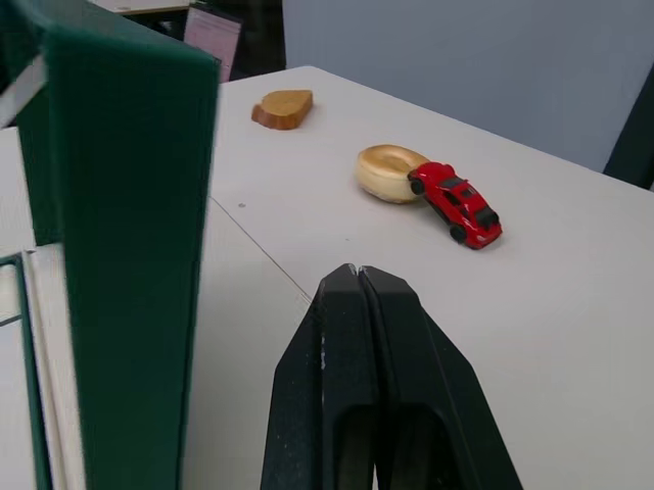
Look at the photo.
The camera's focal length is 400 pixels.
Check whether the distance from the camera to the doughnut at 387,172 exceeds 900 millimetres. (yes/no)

No.

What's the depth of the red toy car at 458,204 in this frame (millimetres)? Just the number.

340

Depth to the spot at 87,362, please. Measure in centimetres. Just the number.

8.1

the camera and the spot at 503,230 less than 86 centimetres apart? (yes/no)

Yes.

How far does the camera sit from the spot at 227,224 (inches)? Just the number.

14.7

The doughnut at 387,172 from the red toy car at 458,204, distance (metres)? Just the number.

0.073

